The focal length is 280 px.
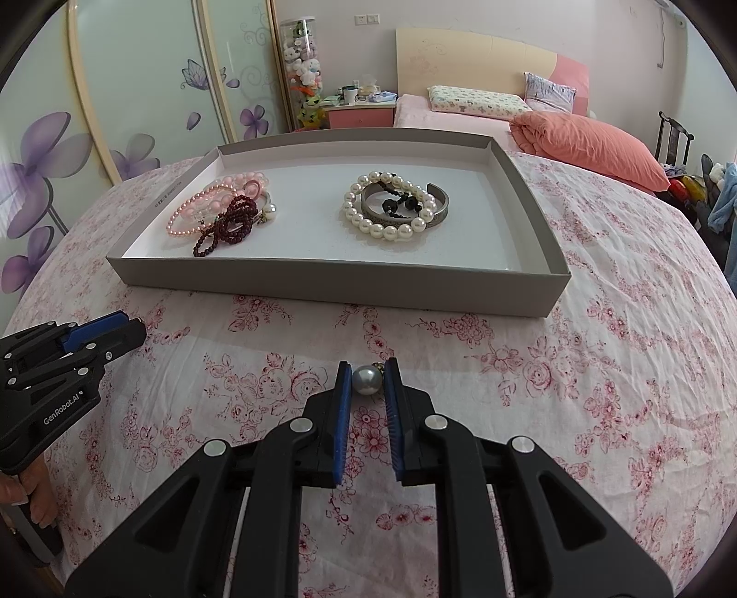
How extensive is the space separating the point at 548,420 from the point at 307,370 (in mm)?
120

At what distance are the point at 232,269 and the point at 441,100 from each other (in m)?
1.748

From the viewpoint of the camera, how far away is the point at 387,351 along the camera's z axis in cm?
13.7

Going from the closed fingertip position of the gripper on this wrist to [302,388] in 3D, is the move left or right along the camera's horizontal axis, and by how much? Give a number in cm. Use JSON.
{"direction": "left", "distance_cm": 3.2}

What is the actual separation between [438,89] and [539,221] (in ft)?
6.167

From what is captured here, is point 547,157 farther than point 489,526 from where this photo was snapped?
Yes

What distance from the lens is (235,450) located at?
7.0 cm

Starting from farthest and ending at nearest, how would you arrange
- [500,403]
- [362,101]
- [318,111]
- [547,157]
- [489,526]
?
[318,111] → [362,101] → [547,157] → [500,403] → [489,526]

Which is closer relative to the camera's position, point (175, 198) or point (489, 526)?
point (489, 526)

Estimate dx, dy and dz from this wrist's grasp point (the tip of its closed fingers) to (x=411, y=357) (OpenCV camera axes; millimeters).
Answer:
(20, -8, 5)

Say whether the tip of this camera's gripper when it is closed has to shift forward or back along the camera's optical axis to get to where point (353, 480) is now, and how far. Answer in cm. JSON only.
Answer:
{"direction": "back", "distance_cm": 3.0}

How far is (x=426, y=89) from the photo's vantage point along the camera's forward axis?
1591 mm

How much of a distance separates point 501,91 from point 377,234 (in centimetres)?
215.7

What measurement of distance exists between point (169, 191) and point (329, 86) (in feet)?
6.900

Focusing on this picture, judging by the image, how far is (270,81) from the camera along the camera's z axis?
4.990ft

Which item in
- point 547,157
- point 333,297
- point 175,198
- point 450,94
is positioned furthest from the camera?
point 450,94

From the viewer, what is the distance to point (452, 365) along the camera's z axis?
0.130 m

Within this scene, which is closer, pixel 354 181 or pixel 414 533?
pixel 414 533

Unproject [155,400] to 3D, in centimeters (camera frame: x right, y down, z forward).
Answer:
(-12.2, 5.9, 12.2)

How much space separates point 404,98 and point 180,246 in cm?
193.0

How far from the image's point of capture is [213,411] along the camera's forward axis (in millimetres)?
120

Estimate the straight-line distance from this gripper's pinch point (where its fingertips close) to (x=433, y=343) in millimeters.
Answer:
36

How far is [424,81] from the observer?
1550mm

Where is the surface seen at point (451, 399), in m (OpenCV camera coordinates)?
(0.038, 0.045, 0.119)

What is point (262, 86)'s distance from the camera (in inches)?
57.24

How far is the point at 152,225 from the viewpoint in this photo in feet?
0.695

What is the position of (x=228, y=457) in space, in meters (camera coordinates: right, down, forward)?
(-0.038, 0.043, 0.062)
